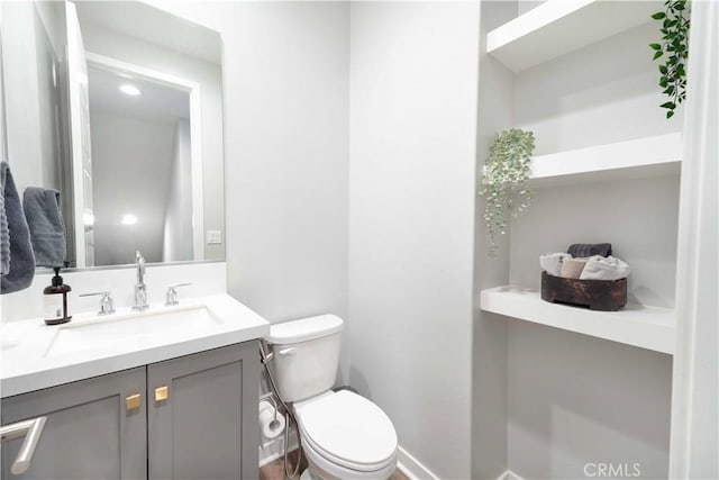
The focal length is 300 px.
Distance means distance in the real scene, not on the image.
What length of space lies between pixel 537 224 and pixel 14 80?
1.98 m

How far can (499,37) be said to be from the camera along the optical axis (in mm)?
1154

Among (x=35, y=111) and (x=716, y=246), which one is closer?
(x=716, y=246)

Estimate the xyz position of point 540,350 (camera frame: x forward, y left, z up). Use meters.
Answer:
(1.29, -0.78, -0.47)

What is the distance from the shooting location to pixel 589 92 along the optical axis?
3.82 ft

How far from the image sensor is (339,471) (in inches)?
41.1

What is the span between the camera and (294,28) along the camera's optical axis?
1.56 m

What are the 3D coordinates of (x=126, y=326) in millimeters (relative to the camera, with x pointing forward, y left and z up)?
(1096, 849, -315)

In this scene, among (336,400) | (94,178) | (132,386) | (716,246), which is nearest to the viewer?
(716,246)

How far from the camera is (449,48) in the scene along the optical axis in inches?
49.5

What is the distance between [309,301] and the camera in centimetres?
166

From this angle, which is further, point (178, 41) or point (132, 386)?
point (178, 41)

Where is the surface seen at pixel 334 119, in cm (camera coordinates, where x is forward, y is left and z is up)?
(171, 14, 68)

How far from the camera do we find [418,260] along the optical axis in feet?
4.67

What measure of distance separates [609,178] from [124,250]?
1879 millimetres

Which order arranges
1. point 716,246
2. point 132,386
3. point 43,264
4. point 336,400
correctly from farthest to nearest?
point 336,400 → point 43,264 → point 132,386 → point 716,246

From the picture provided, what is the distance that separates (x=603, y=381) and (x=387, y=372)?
0.92m

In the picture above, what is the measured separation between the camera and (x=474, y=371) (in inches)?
48.3

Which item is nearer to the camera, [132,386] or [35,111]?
[132,386]

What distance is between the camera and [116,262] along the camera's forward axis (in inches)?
47.1

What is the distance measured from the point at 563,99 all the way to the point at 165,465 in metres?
1.89

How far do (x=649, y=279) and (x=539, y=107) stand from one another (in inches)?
30.8

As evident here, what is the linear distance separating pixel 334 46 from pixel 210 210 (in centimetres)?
115
